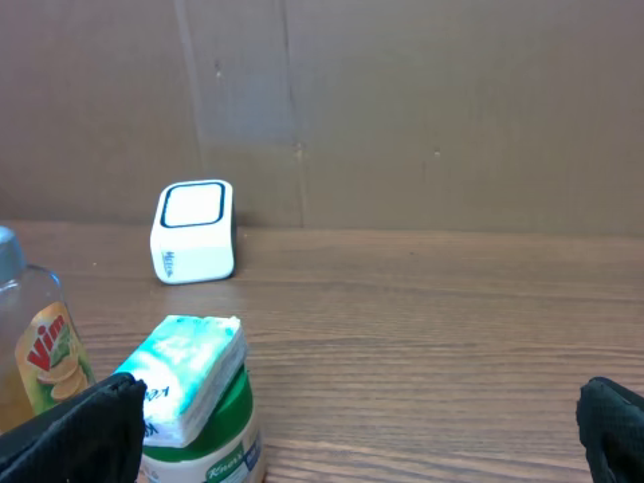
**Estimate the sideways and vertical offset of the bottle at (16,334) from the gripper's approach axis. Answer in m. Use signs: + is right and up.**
(-0.209, -0.084)

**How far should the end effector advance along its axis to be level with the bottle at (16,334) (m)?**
0.133

